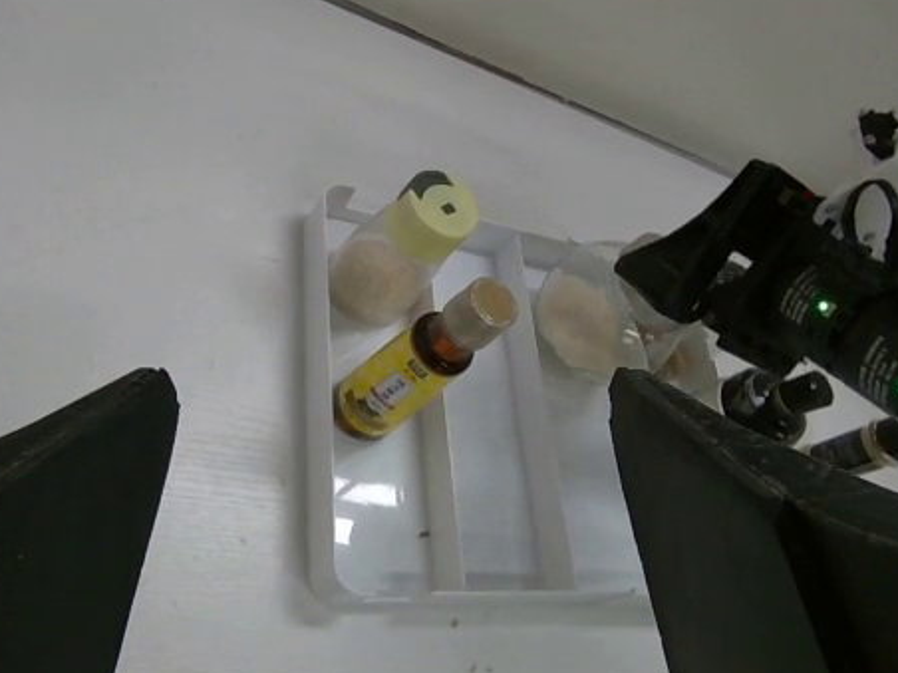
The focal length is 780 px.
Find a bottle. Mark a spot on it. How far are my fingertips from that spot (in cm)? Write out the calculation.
Where the fingertips would meet: at (390, 384), depth ≈ 14.9 cm
Bottle: at (412, 368), depth ≈ 41.0 cm
Ahead = object depth - fingertip depth = 41.0 - 14.9 = 26.1 cm
Right of the fingertips ≈ 0.1 cm
Down from the fingertips ≈ 2.0 cm
Distance = √(ahead² + right² + down²) = √(26.1² + 0.1² + 2.0²) = 26.2 cm
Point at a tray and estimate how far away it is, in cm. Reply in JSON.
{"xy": [487, 501], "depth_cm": 50.0}
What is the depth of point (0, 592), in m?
0.087
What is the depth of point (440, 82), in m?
0.681
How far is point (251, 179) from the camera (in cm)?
52.7
